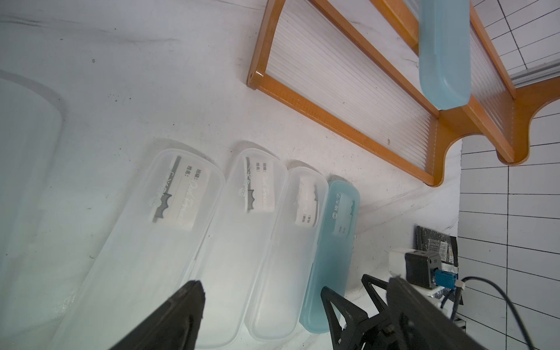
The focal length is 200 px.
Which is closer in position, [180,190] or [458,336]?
[458,336]

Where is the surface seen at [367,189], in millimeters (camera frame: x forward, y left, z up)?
(387, -159, -26)

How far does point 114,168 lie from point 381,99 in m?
0.44

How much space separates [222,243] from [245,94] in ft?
0.59

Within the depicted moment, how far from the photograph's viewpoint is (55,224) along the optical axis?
0.543 ft

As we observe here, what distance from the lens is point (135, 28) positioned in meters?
0.20

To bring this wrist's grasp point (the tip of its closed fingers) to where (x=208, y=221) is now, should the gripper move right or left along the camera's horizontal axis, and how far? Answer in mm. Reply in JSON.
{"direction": "left", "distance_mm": 93}

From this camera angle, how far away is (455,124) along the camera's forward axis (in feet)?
1.53

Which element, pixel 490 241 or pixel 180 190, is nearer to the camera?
pixel 180 190

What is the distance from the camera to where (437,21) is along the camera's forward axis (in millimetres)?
180

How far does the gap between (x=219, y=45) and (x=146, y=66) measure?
8.7cm

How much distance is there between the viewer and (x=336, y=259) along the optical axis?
1.042ft

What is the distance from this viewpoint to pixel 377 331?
0.712ft

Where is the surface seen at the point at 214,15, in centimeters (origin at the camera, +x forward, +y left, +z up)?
(23.8, 8.9, 18.2)

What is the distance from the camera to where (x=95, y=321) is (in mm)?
177

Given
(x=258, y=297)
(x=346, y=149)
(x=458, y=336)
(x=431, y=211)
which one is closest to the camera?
(x=458, y=336)

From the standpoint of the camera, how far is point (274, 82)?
257 millimetres

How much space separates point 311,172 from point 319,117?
7.9cm

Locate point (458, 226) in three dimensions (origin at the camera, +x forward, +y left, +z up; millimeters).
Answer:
(627, -548, -154)

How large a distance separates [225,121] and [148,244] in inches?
5.95

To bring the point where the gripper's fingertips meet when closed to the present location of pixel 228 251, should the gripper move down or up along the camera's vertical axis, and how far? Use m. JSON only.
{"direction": "down", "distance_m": 0.037}

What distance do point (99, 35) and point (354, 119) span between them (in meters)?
0.35

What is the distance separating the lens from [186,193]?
218 mm

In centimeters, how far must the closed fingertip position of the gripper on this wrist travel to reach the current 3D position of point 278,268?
19.5

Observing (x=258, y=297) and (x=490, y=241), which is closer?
(x=258, y=297)

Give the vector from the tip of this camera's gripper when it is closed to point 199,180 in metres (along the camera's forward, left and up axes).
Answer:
(0.130, 0.100, 0.045)

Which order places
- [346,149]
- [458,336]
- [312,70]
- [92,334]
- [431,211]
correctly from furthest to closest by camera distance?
[431,211] → [346,149] → [312,70] → [92,334] → [458,336]
